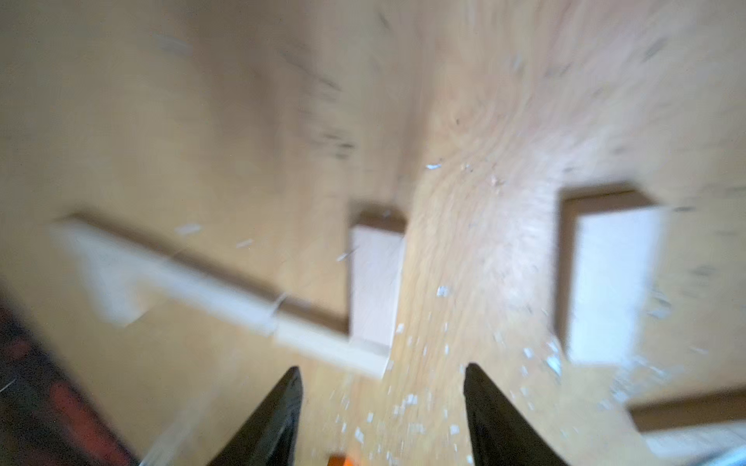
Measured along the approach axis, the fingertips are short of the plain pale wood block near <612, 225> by 4 cm.
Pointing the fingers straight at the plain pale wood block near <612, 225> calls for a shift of 10 cm right and 4 cm up.
